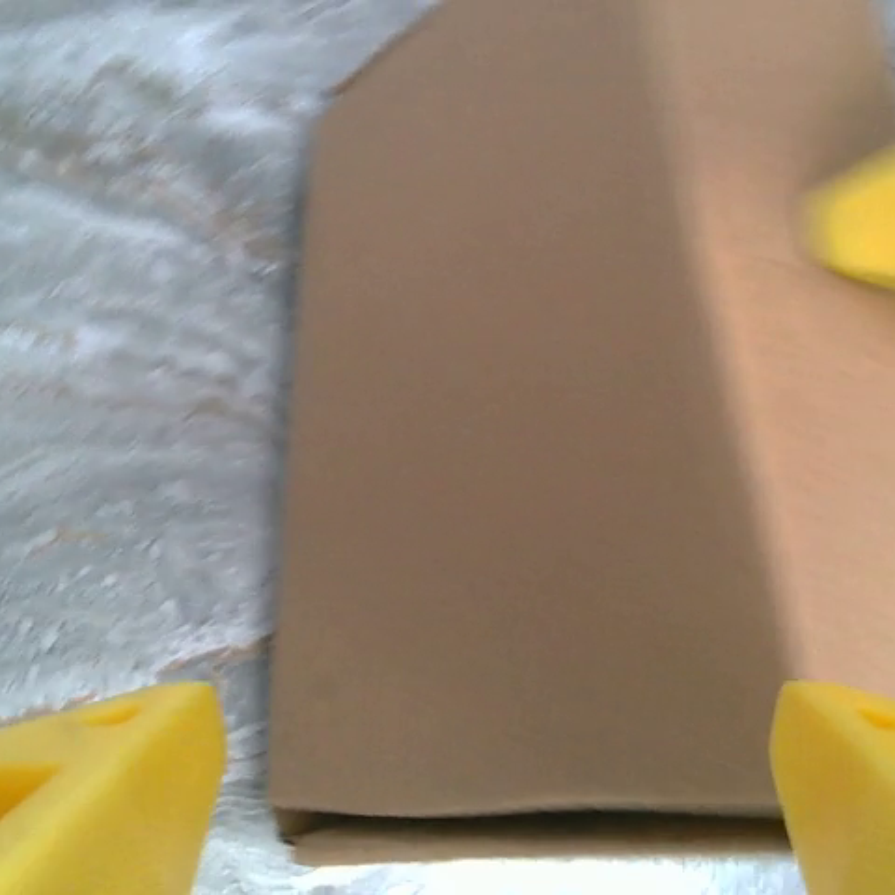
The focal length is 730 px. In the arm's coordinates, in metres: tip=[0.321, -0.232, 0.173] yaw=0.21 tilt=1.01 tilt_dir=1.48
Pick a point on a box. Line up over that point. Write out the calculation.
Box: at (590, 467)
Going straight down, the gripper lands at: (295, 786)
Error right in the picture ≈ 0.036 m
Error up in the picture ≈ 0.058 m
Picture right, in the arm's axes = (cos(yaw), sin(yaw)) = (cos(0.21), sin(0.21)) = (0.978, 0.208)
Picture up, in the arm's axes = (-sin(yaw), cos(yaw)) = (-0.208, 0.978)
Move = error right × picture right + error up × picture up = 0.036 × (0.978, 0.208) + 0.058 × (-0.208, 0.978) = (0.023, 0.064) m
New position = tip + move = (0.321, -0.232) + (0.023, 0.064) = (0.344, -0.168) m
Distance to move = √(0.023² + 0.064²) = 0.068 m
Lined up before moving (within 0.02 m)? 0.068 ≥ 0.02, so no
